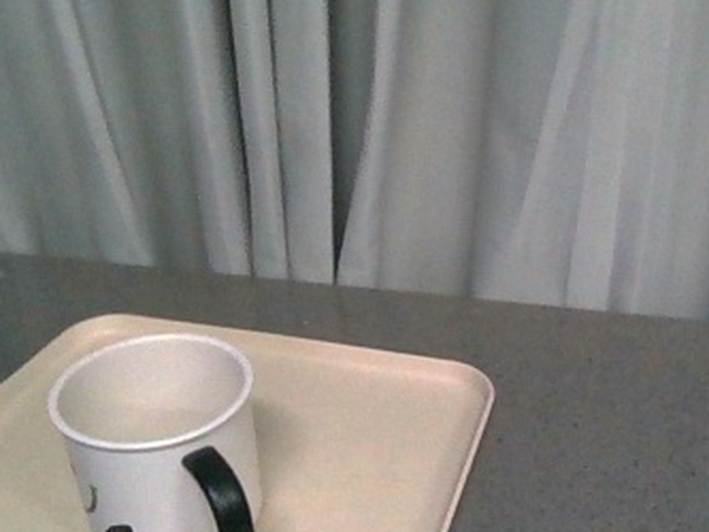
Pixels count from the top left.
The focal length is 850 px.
Locate a mug and estimate the distance from the camera (m). Don't guess: give 'none' if it isn't shown. [145, 450], 0.376 meters
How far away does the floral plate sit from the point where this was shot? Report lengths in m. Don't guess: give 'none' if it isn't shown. none
Is the distance from the camera to point [405, 422] greater than the distance to the handle? (yes/no)
Don't guess: give 'none' if it isn't shown. yes
